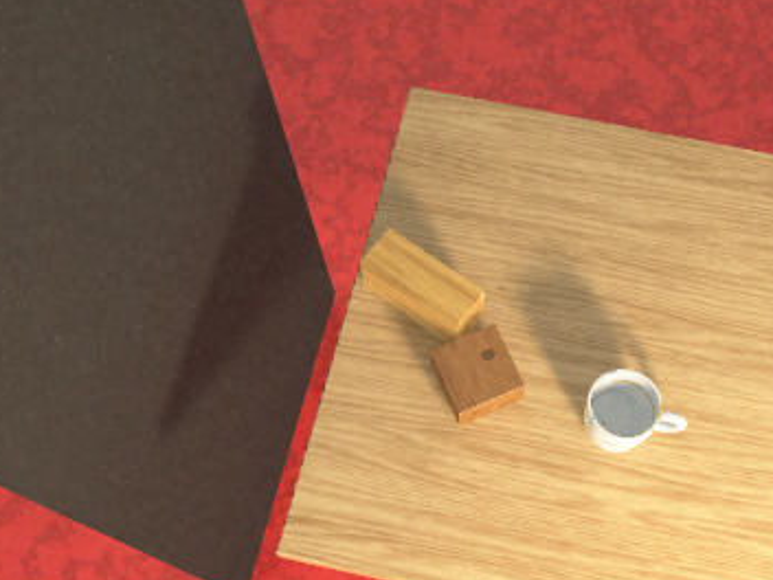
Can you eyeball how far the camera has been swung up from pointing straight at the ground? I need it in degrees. 25 degrees
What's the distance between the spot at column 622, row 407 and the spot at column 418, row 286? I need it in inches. 10 inches
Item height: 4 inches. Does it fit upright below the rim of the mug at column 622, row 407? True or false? false
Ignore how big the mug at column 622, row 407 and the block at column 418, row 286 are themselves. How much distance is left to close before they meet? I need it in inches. 6 inches
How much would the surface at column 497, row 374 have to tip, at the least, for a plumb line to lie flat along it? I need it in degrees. 90 degrees
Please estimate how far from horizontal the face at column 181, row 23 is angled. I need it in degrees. 90 degrees
